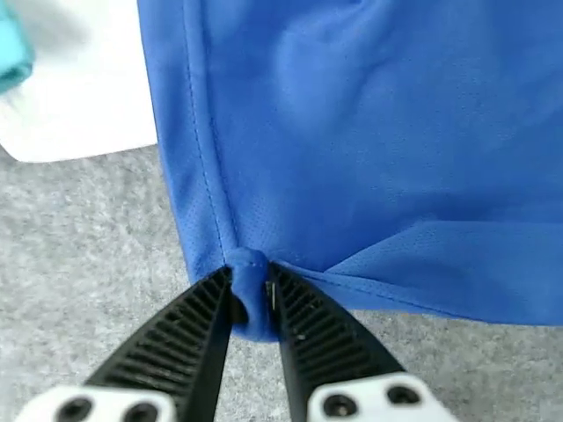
How far away does the white shirt seen at (79, 97) sit from the point where this was shot in cm?
Answer: 15.2 centimetres.
What's the distance from my viewpoint to point (133, 278) in cm?
Answer: 18.3 centimetres.
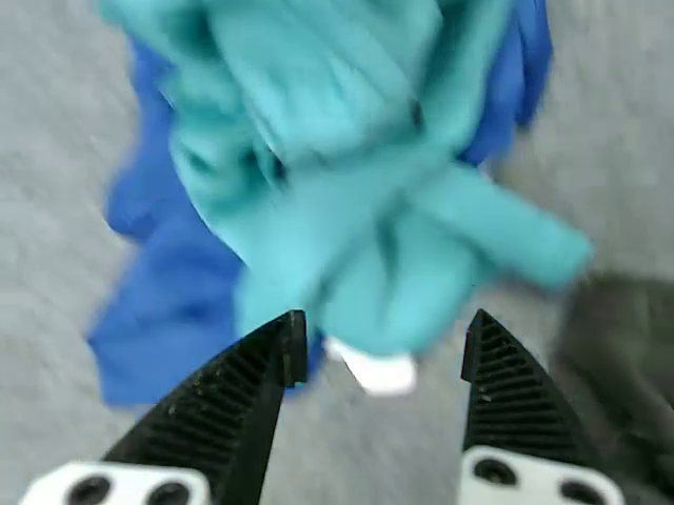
How far away does the blue shirt seen at (179, 295) sit from the point where this was shot in cm?
Answer: 24.7 centimetres.
What's the distance from my viewpoint to point (207, 264) in cm?
Answer: 24.7 centimetres.
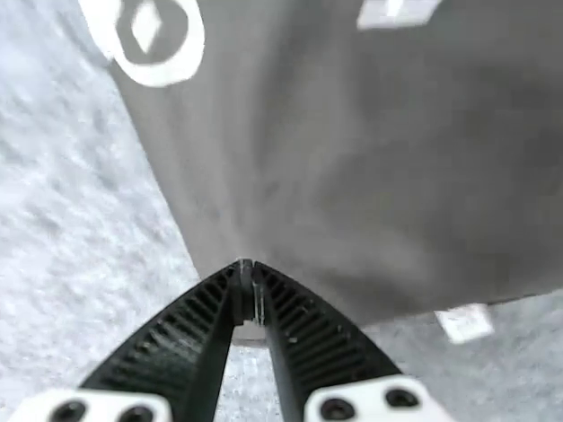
How far away does the dark shirt seen at (351, 157) sit from the point where this was shot in cm?
Answer: 15.8 centimetres.
What's the distance from my viewpoint to point (290, 337) in cm?
Answer: 9.5 centimetres.
